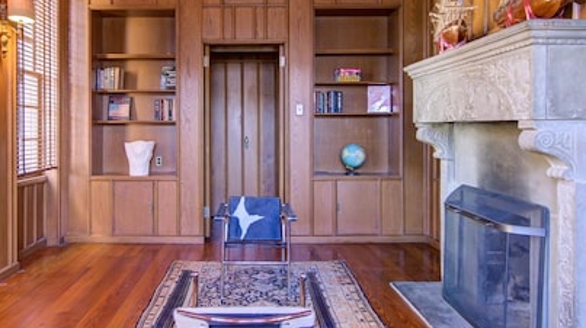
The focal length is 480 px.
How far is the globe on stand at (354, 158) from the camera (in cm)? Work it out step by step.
Edge pixels: (353, 142), (352, 174)
Actual size: about 35.9 cm
Apparent size = sqrt((353 - 352)^2 + (174 - 142)^2) = 32 px
Distance = focal length * actual size / apparent size = 480 * 35.9 / 32 = 538.5 cm
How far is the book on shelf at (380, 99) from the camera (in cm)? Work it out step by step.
Edge pixels: (379, 84), (379, 113)
Actual size: about 32.5 cm
Apparent size = 113 - 84 = 29 px
Distance = focal length * actual size / apparent size = 480 * 32.5 / 29 = 537.9 cm
